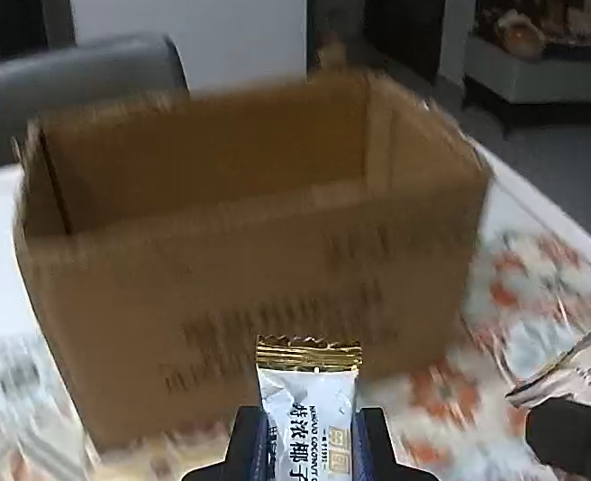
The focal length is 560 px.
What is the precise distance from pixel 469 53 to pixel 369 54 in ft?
3.28

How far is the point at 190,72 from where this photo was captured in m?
1.39

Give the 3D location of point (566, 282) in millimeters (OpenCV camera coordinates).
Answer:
(229, 33, 428)

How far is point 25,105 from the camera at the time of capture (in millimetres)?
623

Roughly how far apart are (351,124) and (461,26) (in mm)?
2460

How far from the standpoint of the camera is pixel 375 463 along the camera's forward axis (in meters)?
0.10

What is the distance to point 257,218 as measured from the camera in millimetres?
237

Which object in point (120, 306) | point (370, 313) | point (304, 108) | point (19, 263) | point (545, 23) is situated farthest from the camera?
point (545, 23)

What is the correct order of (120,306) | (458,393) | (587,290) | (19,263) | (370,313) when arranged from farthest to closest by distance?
(587,290)
(458,393)
(370,313)
(120,306)
(19,263)

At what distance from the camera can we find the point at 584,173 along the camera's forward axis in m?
2.12

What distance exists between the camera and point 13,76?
61.5cm

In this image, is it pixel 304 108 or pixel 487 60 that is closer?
pixel 304 108

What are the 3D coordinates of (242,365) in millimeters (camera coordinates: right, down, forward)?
(-28, 66, 289)

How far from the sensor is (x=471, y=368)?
35.8cm

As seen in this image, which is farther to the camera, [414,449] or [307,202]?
[414,449]

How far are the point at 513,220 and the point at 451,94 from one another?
241.6 cm

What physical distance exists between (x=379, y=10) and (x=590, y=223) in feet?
6.90

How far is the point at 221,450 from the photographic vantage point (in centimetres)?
30.7

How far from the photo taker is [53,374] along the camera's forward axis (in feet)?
1.16

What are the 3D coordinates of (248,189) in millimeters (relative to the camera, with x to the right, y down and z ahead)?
(-34, -37, 397)

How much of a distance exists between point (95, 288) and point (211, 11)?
1242 mm

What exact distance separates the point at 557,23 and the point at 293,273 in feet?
8.59

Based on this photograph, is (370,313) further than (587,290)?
No
